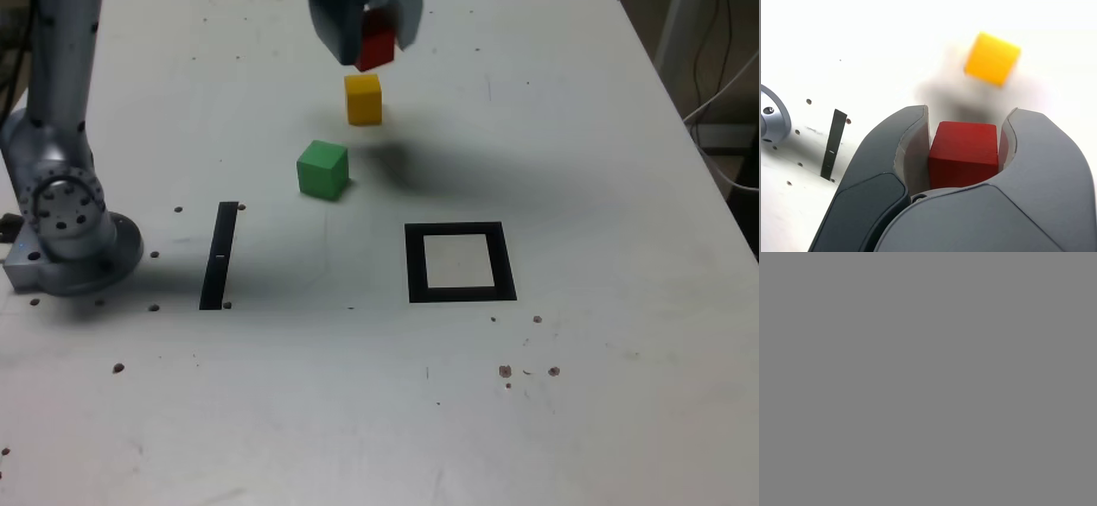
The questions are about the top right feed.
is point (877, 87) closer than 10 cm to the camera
no
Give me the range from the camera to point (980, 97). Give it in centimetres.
The distance from the camera to point (980, 97) is 24.6 cm.
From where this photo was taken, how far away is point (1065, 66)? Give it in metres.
The distance between the lens and point (1065, 66) is 0.213 m.
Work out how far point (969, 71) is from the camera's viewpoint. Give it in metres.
From where the picture was taken, point (969, 71) is about 0.201 m away.
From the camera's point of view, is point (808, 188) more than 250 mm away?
yes
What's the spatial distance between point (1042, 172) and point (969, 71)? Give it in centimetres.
Taking depth into account, point (1042, 172) and point (969, 71) are 15.3 cm apart.
